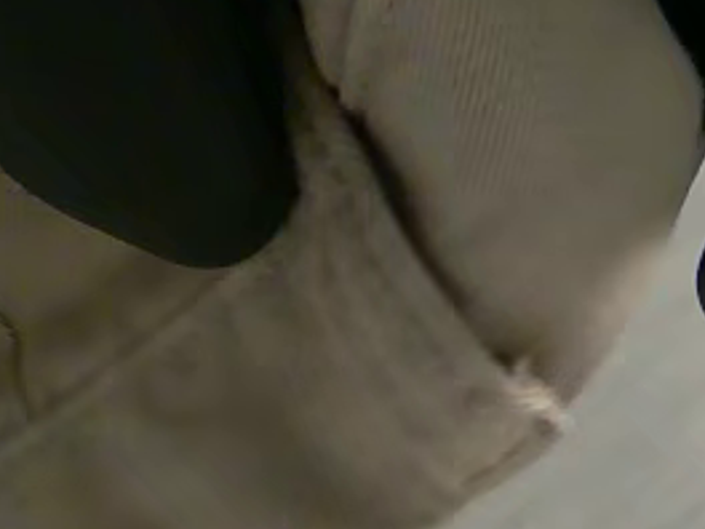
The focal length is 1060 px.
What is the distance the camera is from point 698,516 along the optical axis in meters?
0.555

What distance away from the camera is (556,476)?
56.9cm

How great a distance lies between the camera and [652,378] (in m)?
0.582

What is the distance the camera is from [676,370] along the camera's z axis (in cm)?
58.3

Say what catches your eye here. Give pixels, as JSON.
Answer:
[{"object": "shorts", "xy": [134, 455]}]
